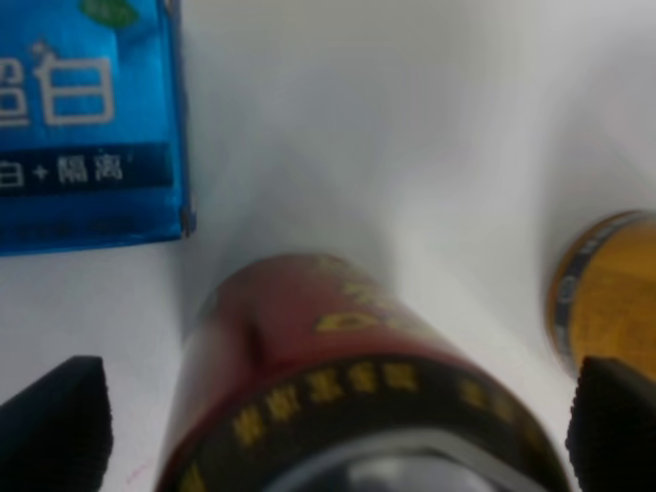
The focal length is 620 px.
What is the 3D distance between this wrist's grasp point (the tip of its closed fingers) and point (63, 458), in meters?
0.051

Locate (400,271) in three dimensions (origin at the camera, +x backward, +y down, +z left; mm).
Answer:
(-180, 6, -22)

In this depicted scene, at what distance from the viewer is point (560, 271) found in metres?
0.185

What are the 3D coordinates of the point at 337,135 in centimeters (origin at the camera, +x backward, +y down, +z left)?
(-17.3, -3.2, -0.3)

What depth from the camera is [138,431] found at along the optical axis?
17.1 centimetres

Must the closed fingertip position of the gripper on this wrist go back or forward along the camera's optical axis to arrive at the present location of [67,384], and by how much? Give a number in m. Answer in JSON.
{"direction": "back", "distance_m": 0.019}

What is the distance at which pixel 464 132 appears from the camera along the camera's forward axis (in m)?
0.179

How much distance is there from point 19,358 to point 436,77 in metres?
0.136

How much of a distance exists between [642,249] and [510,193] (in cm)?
3.9

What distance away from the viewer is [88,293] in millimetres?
165

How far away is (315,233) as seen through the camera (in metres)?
0.175

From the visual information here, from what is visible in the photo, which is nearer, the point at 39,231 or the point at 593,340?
the point at 39,231

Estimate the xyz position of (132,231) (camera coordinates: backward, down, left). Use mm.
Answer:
(-127, -4, 40)

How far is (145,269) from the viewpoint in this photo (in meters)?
0.167

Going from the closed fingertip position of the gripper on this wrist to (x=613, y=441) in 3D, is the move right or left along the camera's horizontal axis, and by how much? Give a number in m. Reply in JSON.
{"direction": "right", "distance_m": 0.045}

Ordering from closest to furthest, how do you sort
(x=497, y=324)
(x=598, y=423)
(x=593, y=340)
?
1. (x=598, y=423)
2. (x=593, y=340)
3. (x=497, y=324)

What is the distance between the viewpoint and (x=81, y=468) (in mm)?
105

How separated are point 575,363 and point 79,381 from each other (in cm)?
13.2

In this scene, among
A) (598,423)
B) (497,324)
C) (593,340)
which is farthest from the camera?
(497,324)

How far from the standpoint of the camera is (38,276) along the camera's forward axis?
163mm

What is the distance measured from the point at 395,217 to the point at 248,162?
4.5cm

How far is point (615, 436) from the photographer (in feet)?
0.352

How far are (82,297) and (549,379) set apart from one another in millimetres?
140

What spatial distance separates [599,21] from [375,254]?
0.313ft

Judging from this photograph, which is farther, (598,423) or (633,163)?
(633,163)

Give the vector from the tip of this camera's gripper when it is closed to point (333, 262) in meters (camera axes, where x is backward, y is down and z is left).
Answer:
(-0.041, -0.027, 0.003)

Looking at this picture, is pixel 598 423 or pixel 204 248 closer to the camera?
pixel 598 423
